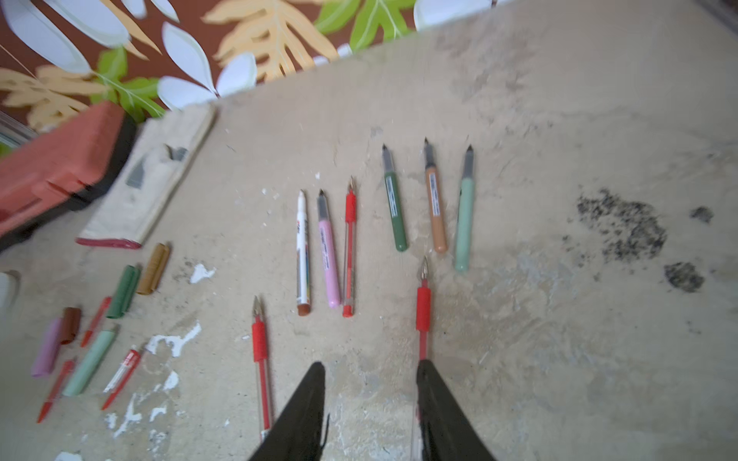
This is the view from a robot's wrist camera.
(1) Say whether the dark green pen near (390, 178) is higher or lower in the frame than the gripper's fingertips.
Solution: Higher
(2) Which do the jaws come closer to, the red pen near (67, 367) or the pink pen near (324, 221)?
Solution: The pink pen
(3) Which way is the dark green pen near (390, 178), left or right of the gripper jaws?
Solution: Right
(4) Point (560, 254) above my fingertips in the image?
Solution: Yes
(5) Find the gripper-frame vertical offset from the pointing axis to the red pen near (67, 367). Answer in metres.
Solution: Down 0.156 m
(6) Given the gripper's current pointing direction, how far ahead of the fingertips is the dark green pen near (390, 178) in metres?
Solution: 0.187 m
